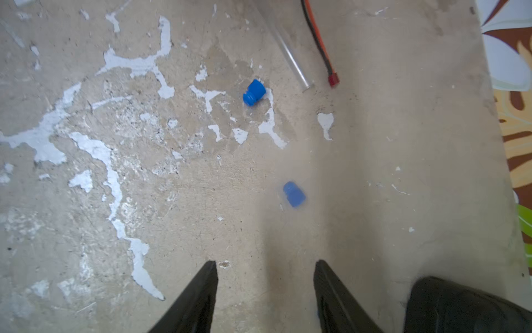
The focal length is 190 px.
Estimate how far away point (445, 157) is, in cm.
25.6
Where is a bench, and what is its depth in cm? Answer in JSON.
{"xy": [403, 173], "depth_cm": 23.3}
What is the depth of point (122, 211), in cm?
14.9
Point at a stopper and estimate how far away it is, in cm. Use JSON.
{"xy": [293, 194], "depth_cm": 18.1}
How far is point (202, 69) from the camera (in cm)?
17.6
